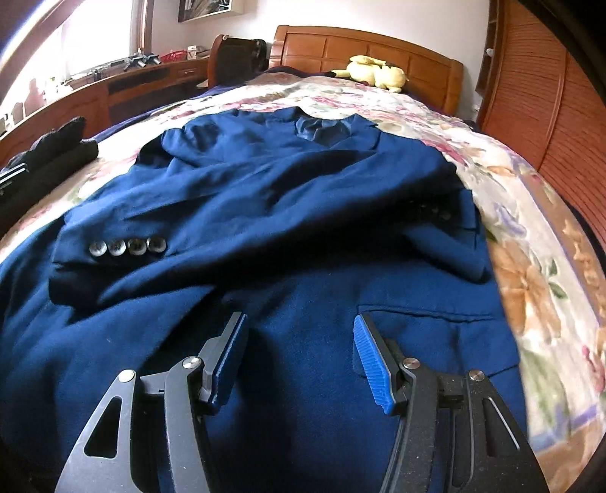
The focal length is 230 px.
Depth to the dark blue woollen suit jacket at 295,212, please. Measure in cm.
16.6
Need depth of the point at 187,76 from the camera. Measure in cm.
108.9
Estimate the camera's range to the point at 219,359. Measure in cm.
7.9
